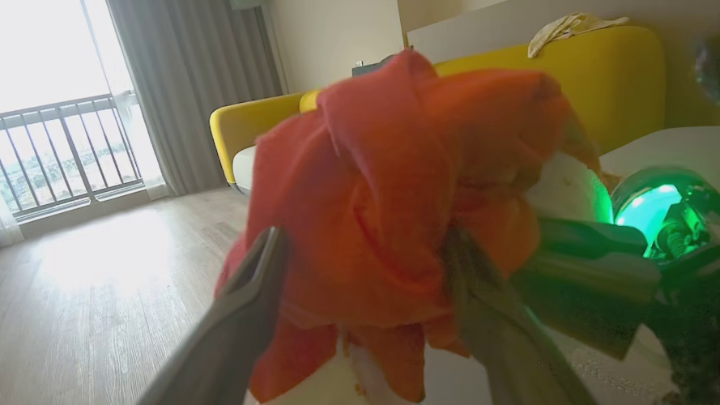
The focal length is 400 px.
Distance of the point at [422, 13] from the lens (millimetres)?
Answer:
Around 2400 mm.
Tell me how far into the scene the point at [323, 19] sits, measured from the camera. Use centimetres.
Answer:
Around 299.6 cm.
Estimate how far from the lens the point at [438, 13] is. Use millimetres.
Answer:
Around 2414 mm.
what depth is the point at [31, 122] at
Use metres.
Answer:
Around 2.972 m.
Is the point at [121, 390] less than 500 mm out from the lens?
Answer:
No.
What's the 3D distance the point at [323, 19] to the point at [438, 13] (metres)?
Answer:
Around 0.986 m.
